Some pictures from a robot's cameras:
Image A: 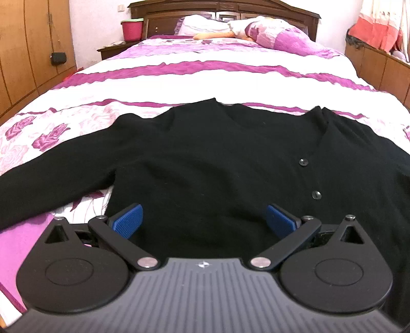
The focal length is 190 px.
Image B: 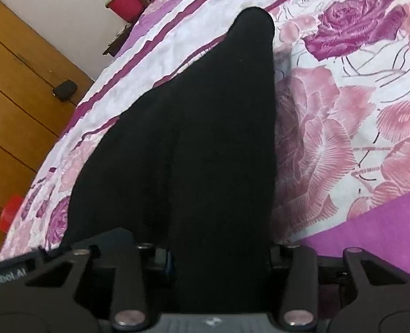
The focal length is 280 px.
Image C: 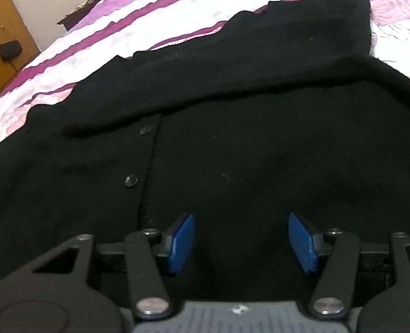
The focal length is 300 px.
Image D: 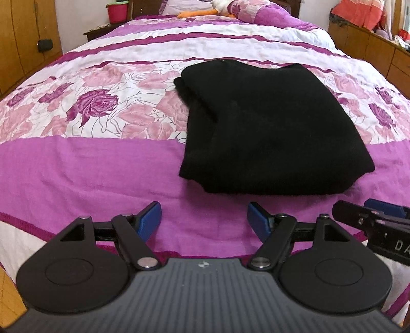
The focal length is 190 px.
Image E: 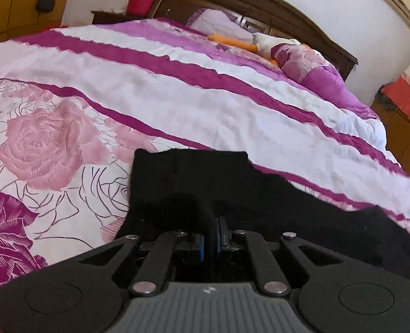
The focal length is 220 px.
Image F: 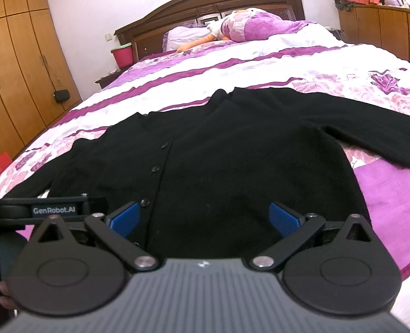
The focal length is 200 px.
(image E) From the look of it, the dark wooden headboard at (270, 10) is one hundred fifty-three centimetres from the camera.
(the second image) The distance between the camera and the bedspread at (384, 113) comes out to thirteen centimetres.
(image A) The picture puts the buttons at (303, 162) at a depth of twenty-two centimetres.
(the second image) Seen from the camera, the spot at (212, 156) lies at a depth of thirteen centimetres.
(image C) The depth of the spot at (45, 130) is thirty-six centimetres.
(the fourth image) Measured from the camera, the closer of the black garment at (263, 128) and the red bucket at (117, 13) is the black garment.
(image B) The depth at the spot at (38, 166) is two hundred centimetres.
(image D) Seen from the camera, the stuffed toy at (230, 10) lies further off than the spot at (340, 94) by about seventy-seven centimetres.
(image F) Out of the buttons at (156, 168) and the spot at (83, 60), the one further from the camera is the spot at (83, 60).
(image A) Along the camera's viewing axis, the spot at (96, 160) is twenty-one centimetres out.
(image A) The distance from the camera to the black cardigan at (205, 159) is twenty-two centimetres.
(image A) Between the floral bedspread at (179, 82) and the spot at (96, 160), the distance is thirty centimetres.
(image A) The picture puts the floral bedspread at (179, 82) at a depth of forty-three centimetres.
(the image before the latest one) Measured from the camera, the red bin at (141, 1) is one hundred forty-two centimetres away.
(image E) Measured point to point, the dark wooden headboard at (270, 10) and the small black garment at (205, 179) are two hundred centimetres apart.
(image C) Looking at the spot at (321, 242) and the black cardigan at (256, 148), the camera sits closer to the spot at (321, 242).
